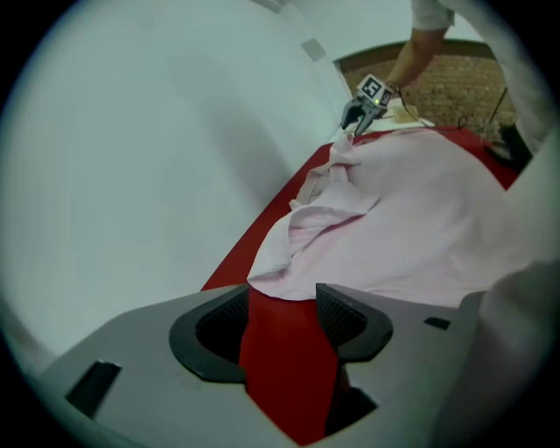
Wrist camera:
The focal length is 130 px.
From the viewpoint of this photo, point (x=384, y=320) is 3.9cm away.
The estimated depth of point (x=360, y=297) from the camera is 6.1cm.
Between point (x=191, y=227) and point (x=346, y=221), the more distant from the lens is point (x=191, y=227).
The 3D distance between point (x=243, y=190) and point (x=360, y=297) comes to 37.1cm.
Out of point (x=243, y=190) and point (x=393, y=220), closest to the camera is point (x=393, y=220).
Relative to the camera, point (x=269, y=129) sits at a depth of 43.3cm.
